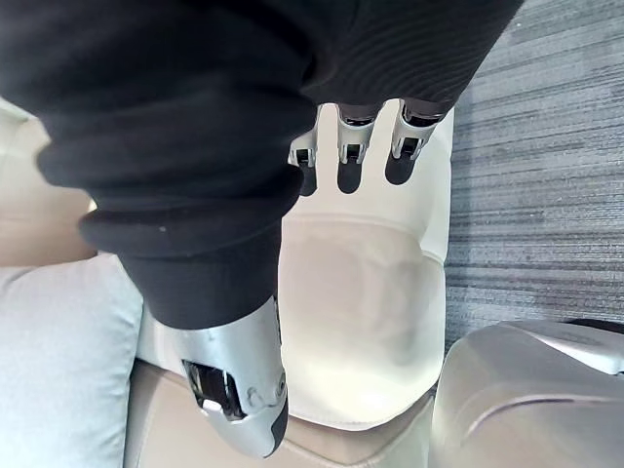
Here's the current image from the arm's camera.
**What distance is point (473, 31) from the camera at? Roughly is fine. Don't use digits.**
Five centimetres

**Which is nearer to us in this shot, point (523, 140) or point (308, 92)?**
Point (308, 92)

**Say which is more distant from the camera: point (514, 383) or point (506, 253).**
Point (506, 253)

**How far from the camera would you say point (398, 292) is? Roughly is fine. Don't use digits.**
Thirty centimetres

